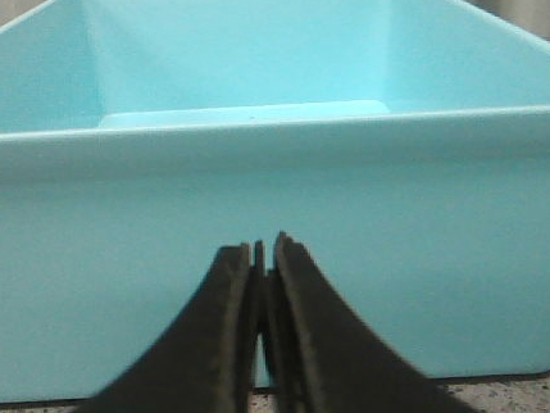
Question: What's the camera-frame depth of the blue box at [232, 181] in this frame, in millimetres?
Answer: 179 millimetres or so.

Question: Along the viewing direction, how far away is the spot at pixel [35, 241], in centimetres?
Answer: About 18.6 centimetres.

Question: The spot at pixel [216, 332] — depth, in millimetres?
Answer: 87 millimetres.

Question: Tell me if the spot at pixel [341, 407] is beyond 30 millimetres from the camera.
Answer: Yep

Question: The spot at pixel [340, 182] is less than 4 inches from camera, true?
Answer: Nope

